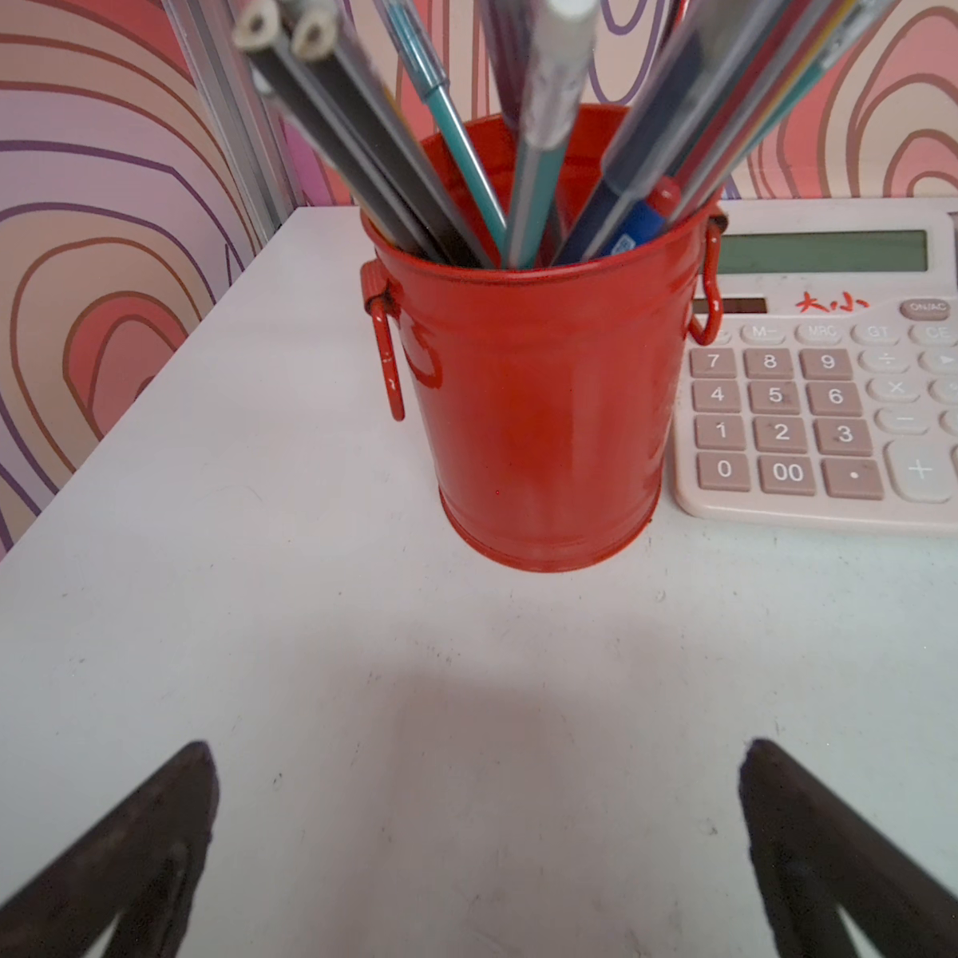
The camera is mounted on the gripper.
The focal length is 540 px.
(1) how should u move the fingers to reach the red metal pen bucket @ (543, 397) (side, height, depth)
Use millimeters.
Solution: right by 17 / up by 42 / forward by 69
